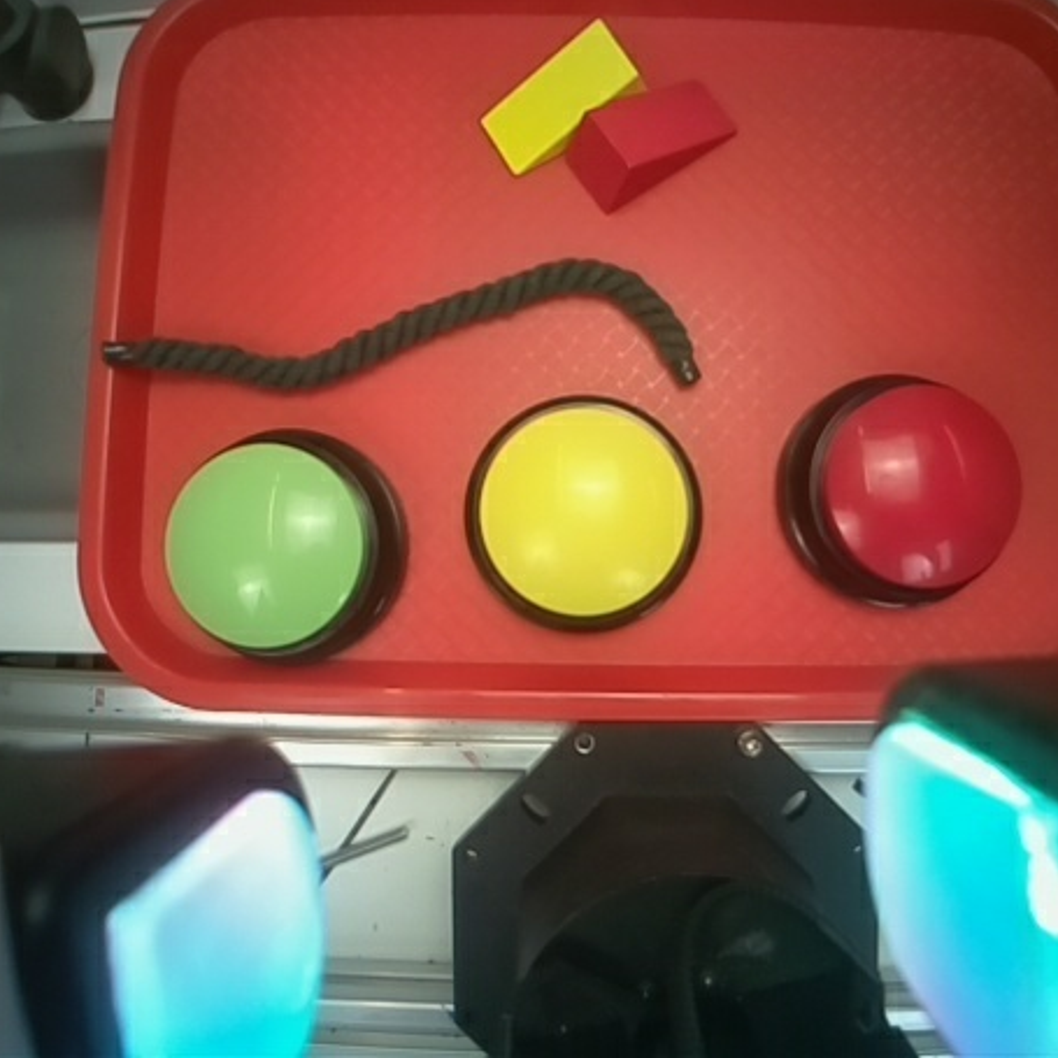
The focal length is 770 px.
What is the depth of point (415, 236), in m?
0.302
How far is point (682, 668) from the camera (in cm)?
29.3
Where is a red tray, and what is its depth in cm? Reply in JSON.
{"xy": [940, 154], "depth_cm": 31.1}
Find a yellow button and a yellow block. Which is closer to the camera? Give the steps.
Yellow button: pixel (584, 515), depth ≈ 26.1 cm
Yellow block: pixel (556, 98), depth ≈ 29.5 cm
Depths: 26.1 < 29.5
Answer: yellow button
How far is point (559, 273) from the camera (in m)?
0.292
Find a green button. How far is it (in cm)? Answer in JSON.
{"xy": [273, 547], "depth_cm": 25.9}
